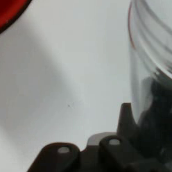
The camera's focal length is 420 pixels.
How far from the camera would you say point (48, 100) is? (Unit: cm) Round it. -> 33 cm.
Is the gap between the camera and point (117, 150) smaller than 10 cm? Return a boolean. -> False
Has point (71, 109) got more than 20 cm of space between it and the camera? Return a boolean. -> True
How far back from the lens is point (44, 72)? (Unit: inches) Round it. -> 13 in.
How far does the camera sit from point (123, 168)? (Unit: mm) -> 124 mm.
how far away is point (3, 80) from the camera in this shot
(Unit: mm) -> 313 mm.
